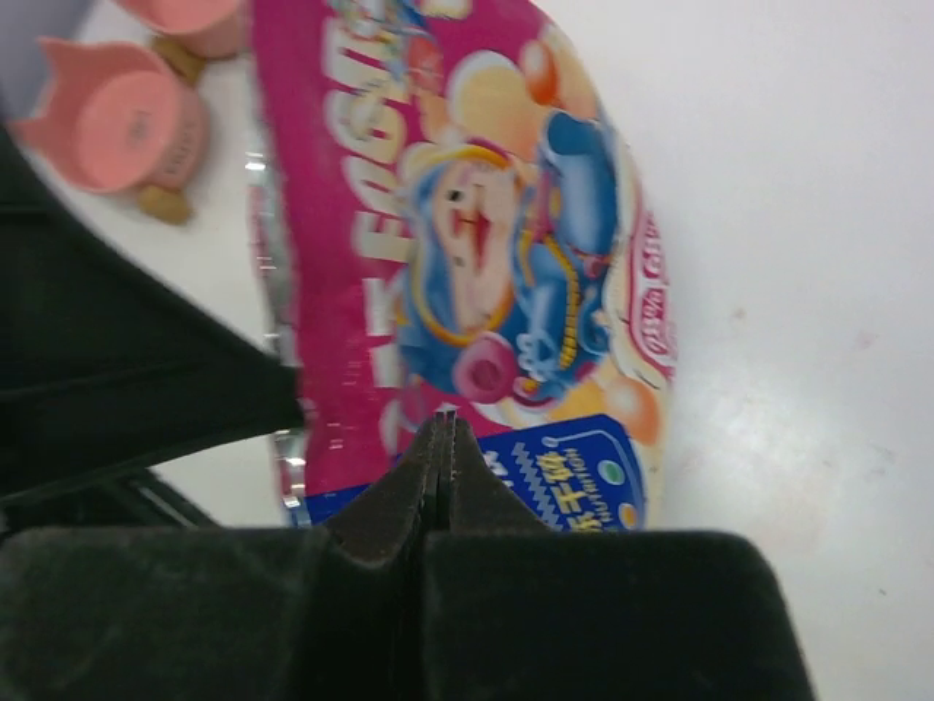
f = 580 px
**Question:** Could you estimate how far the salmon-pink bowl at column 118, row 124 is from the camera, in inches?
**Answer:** The camera is 19.1 inches from the salmon-pink bowl at column 118, row 124.

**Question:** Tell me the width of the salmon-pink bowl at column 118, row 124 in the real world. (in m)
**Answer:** Looks like 0.134 meters.

